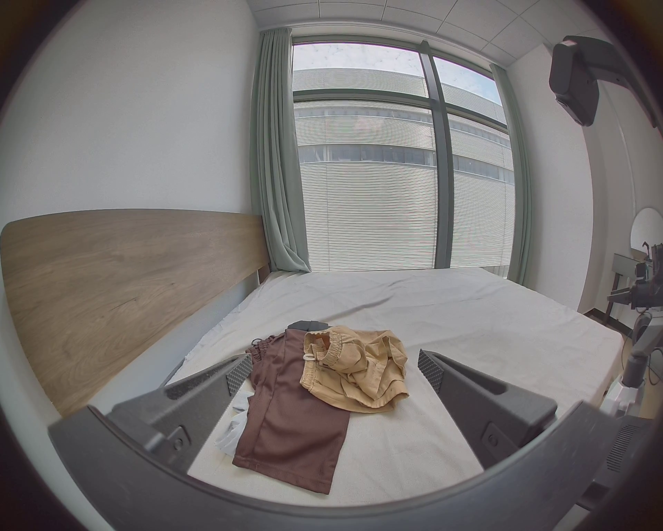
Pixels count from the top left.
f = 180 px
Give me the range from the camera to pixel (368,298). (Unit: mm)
Estimated at 931mm.
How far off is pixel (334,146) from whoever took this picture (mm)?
The camera is 1358mm from pixel (334,146).
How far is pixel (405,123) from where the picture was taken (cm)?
132.1cm.
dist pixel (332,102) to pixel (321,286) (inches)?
Straight line: 64.1in.
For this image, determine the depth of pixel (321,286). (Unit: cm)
Somewhere near 114.1cm.
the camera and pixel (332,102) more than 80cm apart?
Yes
